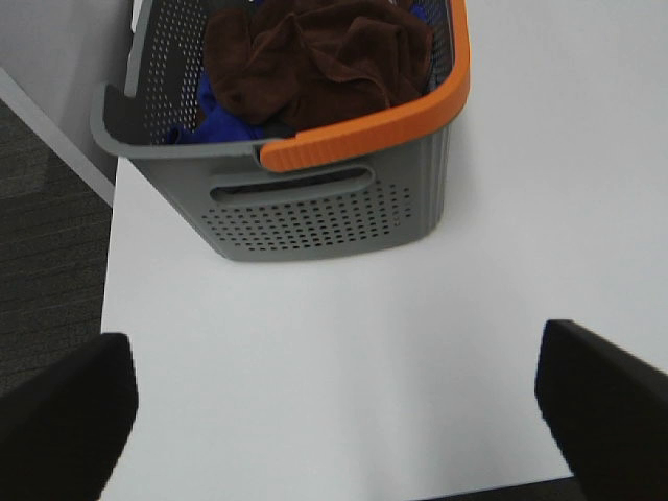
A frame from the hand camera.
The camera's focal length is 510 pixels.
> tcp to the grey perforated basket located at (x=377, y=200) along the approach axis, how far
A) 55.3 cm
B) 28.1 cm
B
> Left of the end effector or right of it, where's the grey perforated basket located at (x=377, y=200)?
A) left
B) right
B
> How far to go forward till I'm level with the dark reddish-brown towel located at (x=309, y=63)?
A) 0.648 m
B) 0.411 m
B
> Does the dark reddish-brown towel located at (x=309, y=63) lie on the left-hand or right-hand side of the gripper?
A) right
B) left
B
